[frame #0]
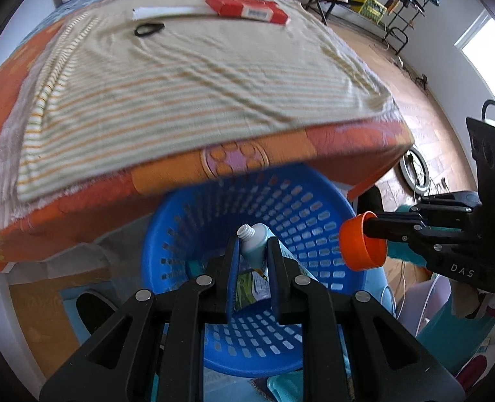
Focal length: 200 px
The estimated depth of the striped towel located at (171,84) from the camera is 15.2 centimetres.
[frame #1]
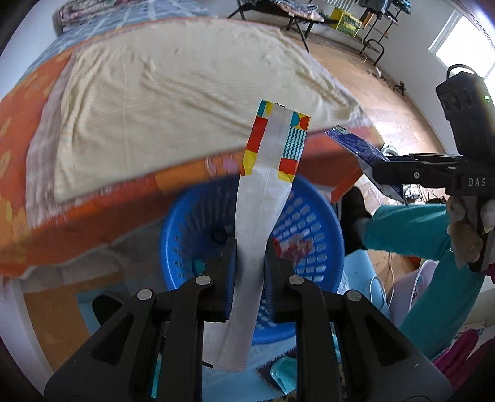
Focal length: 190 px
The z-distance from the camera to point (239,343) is 8.6 centimetres.
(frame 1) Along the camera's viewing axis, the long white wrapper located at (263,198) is 12.0 centimetres out.
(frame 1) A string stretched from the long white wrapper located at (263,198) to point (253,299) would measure 6.3 centimetres.
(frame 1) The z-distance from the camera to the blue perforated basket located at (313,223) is 30.8 centimetres.
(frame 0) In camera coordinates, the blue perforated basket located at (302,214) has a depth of 29.9 centimetres.
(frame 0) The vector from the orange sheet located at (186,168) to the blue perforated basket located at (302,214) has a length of 21.0 centimetres.
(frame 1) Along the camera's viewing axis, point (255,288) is 10.3 centimetres out.
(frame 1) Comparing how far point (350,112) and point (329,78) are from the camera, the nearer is point (350,112).
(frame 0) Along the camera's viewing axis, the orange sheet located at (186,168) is 14.0 centimetres out.
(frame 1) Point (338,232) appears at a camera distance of 25.9 centimetres.
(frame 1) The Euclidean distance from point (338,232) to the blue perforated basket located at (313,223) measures 5.6 centimetres.
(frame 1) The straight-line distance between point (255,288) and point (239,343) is 3.6 centimetres.
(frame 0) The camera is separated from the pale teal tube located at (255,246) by 11.4 centimetres.
